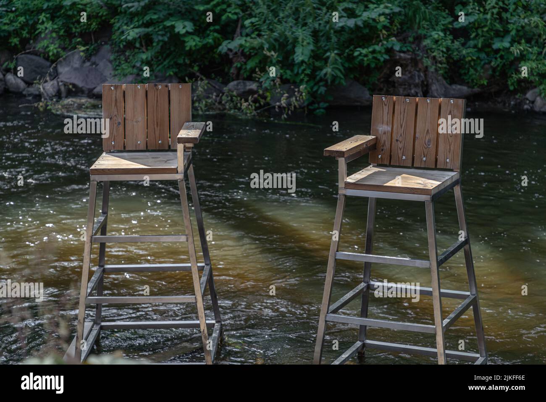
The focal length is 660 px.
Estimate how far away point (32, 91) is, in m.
12.289
